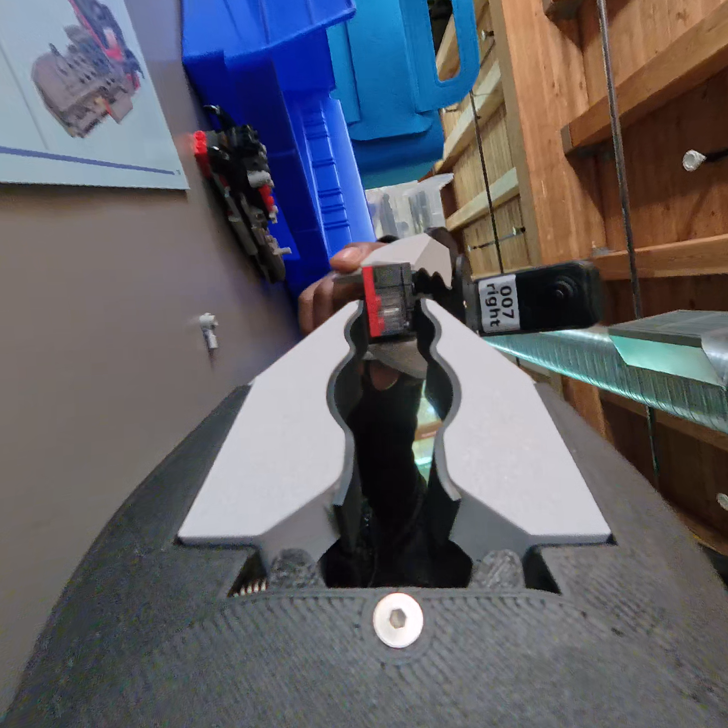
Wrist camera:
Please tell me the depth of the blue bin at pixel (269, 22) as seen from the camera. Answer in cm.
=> 22.8 centimetres
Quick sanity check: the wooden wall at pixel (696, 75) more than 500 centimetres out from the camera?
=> no
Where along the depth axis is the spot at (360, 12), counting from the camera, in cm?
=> 55.3 centimetres
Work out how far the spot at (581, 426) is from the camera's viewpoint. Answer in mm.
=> 80 millimetres
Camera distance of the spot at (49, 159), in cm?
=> 10.1 centimetres
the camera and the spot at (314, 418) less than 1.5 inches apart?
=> no
